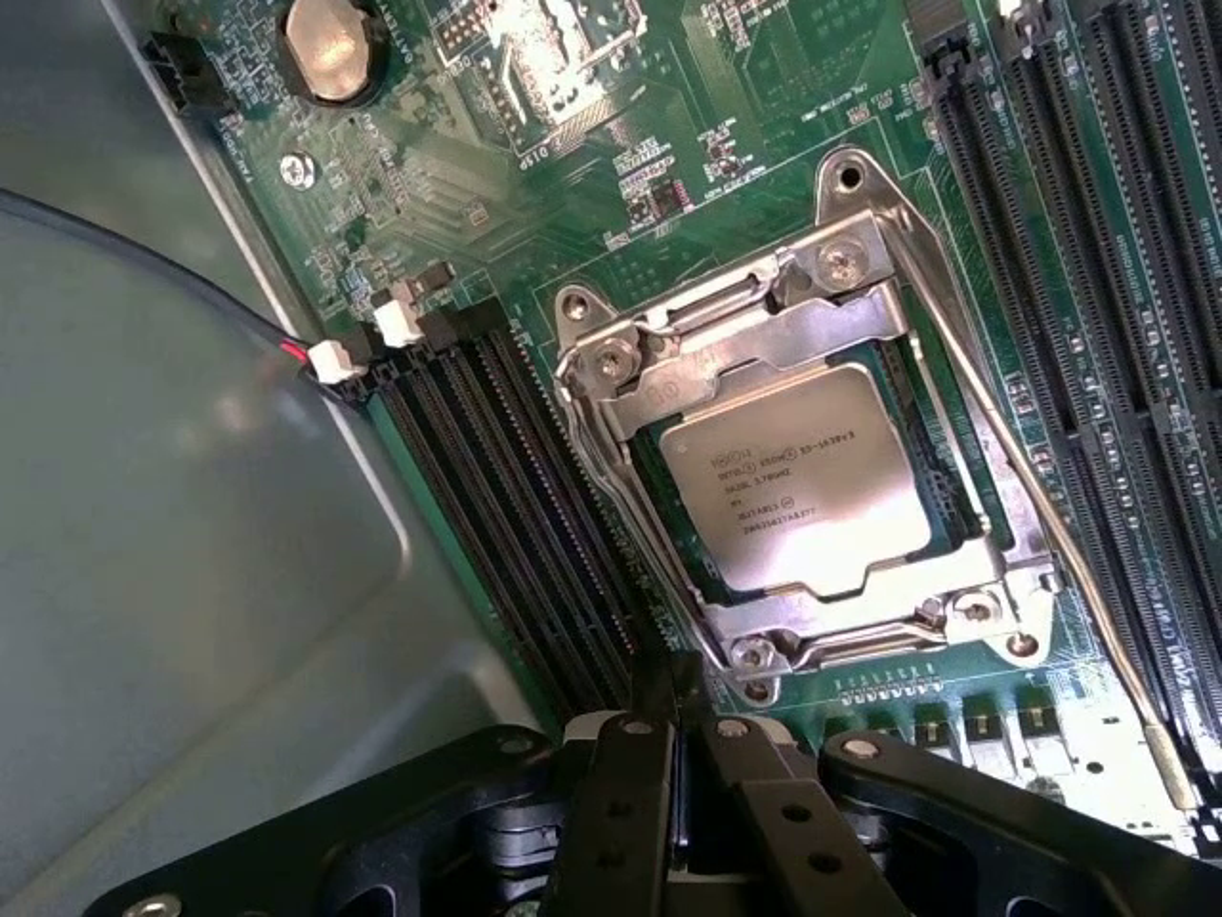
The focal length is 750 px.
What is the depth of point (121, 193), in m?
0.150
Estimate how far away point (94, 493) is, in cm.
12.9
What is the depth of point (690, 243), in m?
0.142
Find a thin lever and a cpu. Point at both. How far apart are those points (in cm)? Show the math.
Thin lever: pixel (1064, 535), depth ≈ 13.5 cm
Cpu: pixel (793, 480), depth ≈ 14.4 cm
Offset in the image plane ≈ 4.8 cm
Depth offset = 14.4 - 13.5 = 0.9 cm
Distance = sqrt(offset in the image plane^2 + depth offset^2) = sqrt(4.8^2 + 0.9^2) = 4.9 cm
